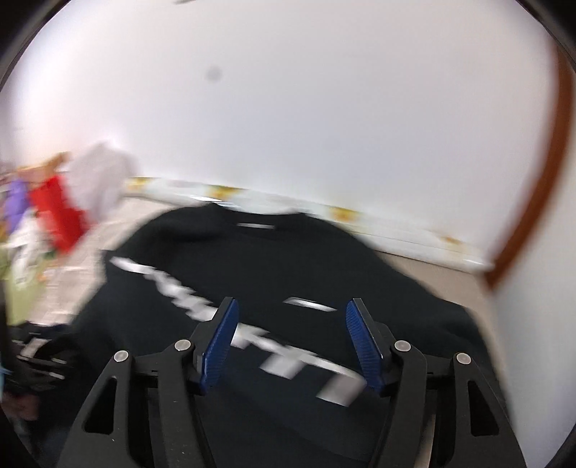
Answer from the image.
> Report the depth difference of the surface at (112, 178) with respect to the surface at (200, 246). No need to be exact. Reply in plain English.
From the camera, the surface at (112, 178) is more distant than the surface at (200, 246) by 81mm.
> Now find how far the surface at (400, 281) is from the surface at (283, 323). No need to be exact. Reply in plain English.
Measured point to point, the surface at (283, 323) and the surface at (400, 281) are 199mm apart.
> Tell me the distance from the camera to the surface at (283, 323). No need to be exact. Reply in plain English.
In camera coordinates, the surface at (283, 323) has a depth of 275mm.
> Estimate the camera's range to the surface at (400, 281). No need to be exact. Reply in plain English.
The photo places the surface at (400, 281) at a depth of 335mm.
